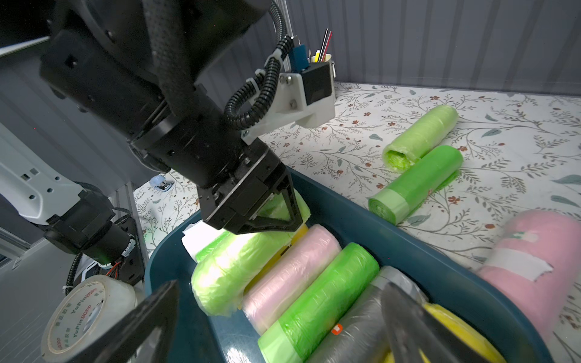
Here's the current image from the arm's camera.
Input: Does moving the pink roll at (311, 253) a short way to the left in the image take it farther from the yellow roll at (463, 330)?
Output: Yes
Input: In the camera's image, would moving the yellow roll at (463, 330) straight to the right head it toward the pink roll at (311, 253)?
Output: No
Input: Suppose the image is a map with north at the bottom. Is the yellow roll at (463, 330) north of the light green roll at (430, 129)?
Output: Yes
